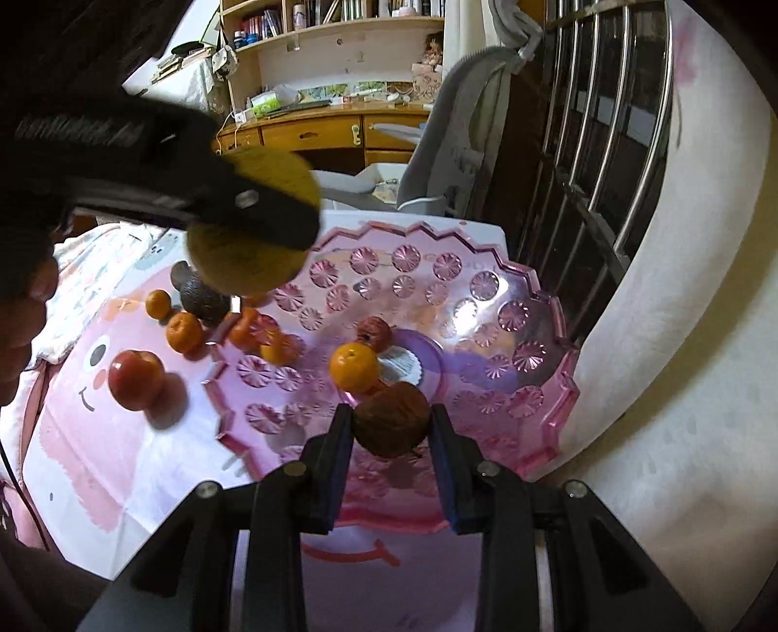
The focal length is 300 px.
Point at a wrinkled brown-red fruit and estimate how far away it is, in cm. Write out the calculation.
Location: (390, 422)
Edges: (359, 443), (427, 401)
Span in the image = sqrt((427 - 359)^2 + (443 - 401)^2) = 80 px
Actual span ≈ 3.1 cm
Distance from the camera = focal length * actual span / span in the image = 300 * 3.1 / 80 = 11.6 cm
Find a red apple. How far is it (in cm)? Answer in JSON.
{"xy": [136, 374], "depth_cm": 20.3}
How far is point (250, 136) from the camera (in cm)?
105.0
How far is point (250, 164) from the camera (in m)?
0.094
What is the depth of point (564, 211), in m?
0.474
